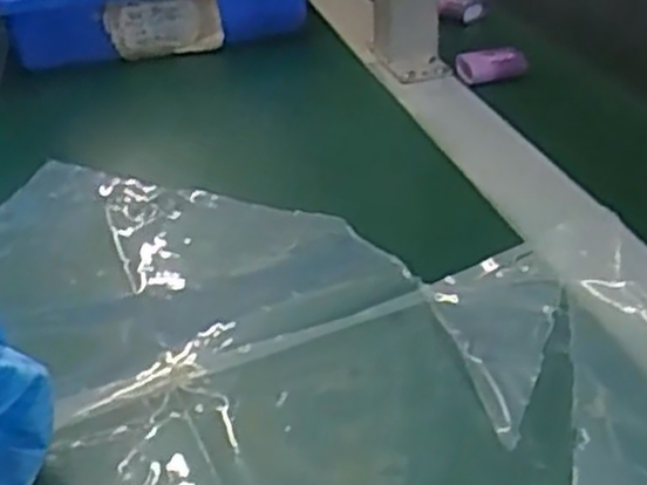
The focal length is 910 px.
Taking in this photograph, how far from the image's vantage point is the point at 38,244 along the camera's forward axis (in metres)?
0.48

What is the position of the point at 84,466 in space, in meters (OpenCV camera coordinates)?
(-0.088, 0.083, 0.338)

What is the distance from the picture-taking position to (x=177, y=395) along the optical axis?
35.7 cm

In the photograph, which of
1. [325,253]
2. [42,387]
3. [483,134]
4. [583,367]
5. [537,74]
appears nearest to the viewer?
[42,387]

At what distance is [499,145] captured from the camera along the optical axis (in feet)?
1.80

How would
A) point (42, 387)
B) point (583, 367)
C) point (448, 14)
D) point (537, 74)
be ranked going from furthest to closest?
point (448, 14)
point (537, 74)
point (583, 367)
point (42, 387)

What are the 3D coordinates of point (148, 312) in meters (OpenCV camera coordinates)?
(-0.079, 0.031, 0.411)

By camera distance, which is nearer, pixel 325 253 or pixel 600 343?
pixel 600 343

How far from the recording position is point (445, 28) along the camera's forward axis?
0.75m

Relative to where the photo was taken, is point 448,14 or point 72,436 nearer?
point 72,436

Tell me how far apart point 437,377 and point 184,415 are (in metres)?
0.10

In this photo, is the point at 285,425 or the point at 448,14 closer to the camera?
the point at 285,425

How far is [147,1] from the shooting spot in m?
0.69

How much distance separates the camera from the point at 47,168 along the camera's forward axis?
1.801 ft

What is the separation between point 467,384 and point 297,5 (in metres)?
0.46

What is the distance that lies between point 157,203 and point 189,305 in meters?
0.11

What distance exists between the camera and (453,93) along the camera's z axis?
616 millimetres

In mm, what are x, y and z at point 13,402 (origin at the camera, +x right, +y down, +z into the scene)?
(-101, 52, 300)

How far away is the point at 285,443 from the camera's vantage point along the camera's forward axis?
344 millimetres

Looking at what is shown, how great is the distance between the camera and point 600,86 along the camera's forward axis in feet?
2.16

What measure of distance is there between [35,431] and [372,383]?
0.13 meters

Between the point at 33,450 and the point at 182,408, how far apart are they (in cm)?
6.0

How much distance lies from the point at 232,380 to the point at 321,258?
8.3 cm
